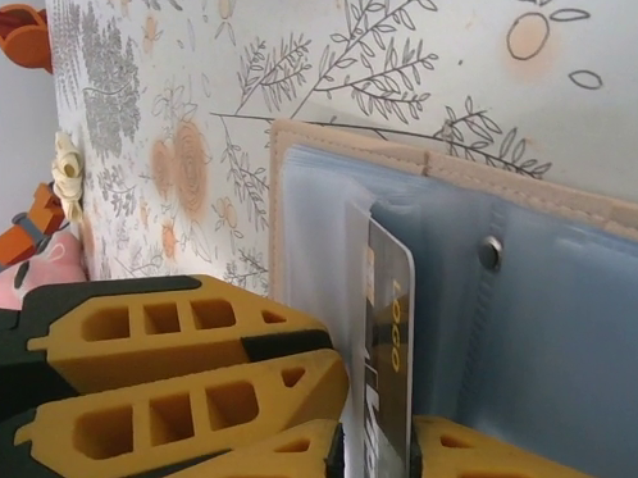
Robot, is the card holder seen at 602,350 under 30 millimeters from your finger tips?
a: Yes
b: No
b

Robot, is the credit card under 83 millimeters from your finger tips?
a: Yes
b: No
a

